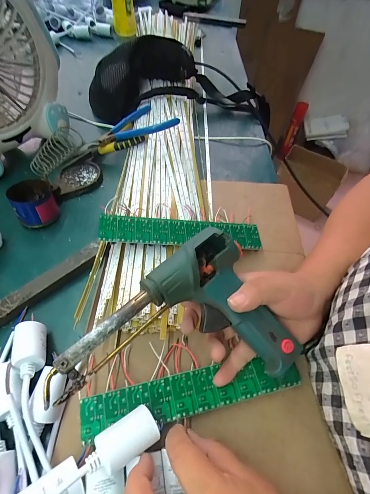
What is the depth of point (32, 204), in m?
0.335
